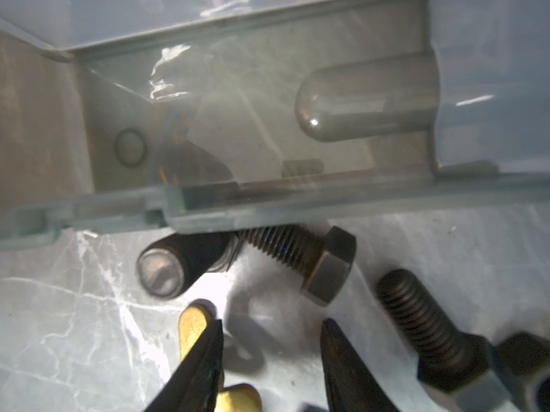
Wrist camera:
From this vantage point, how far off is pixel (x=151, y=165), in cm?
about 9.8 cm
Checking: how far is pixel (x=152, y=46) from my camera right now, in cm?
about 9.2 cm
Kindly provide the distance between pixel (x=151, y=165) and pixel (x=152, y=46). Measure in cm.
about 4.5 cm
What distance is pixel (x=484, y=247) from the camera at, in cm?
about 8.8 cm
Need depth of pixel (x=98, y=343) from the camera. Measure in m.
about 0.113 m
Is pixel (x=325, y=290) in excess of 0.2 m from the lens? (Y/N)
N
